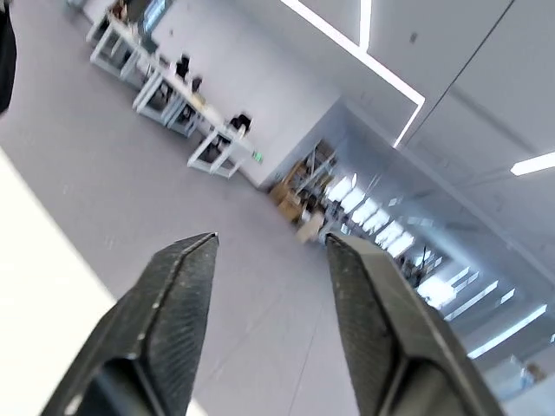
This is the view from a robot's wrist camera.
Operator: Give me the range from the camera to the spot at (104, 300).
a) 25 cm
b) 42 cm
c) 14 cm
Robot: b
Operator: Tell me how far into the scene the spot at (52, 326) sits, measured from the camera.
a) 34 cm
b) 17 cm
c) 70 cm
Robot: a
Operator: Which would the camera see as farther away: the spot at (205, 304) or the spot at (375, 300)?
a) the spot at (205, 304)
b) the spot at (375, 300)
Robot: a
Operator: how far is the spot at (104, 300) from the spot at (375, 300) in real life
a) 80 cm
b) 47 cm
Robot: b
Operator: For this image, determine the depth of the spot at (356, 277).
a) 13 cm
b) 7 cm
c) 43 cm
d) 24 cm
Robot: b
